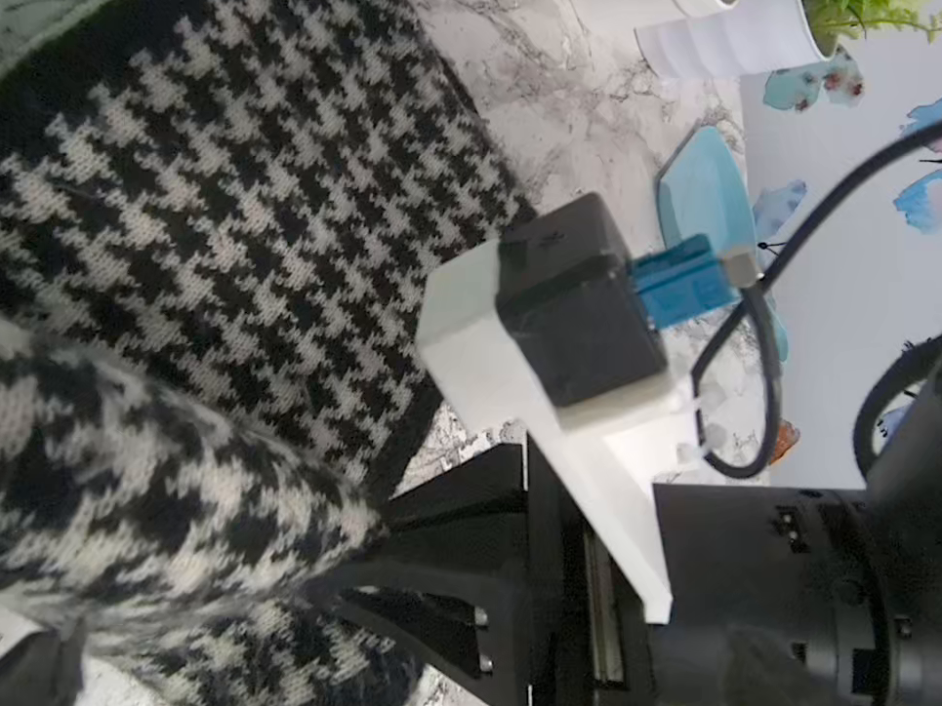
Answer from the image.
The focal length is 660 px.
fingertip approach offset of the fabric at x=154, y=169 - 159 millimetres
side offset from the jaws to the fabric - Left 79 millimetres
